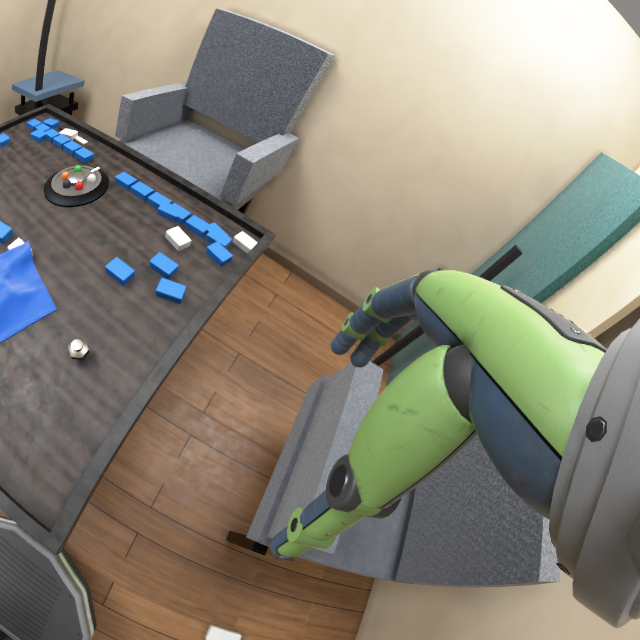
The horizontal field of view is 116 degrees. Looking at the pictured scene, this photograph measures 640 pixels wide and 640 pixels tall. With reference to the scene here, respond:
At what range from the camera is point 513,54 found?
91.2 centimetres

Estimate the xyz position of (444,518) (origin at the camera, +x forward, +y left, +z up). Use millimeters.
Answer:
(816, -396, -631)

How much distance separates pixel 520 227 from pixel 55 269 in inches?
82.54

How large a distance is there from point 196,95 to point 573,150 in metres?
2.077

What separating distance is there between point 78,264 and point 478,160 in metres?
1.770

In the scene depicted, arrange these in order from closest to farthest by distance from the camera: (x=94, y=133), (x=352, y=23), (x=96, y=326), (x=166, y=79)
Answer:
(x=96, y=326) < (x=94, y=133) < (x=352, y=23) < (x=166, y=79)

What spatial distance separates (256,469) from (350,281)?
1.353m

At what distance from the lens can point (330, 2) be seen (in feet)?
3.247

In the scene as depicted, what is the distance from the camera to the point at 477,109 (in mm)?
1178

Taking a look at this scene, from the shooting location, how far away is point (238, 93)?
135.2 cm

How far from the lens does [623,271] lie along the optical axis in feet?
2.608

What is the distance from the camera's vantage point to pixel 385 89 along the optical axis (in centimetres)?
126.1

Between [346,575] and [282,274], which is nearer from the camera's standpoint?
[346,575]

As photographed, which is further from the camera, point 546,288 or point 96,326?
point 546,288

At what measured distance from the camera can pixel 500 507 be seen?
26.24 inches

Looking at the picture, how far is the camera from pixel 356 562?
812mm

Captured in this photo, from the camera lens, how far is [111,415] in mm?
580

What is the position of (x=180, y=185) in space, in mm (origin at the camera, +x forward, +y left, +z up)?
(1055, 533, 514)

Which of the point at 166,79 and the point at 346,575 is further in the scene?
the point at 166,79

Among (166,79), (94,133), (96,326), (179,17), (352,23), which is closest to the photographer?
(96,326)

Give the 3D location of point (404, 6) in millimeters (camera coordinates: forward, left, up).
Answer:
(922, -395, 1466)

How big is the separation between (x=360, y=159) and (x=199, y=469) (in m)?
1.742

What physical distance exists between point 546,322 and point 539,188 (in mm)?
1825
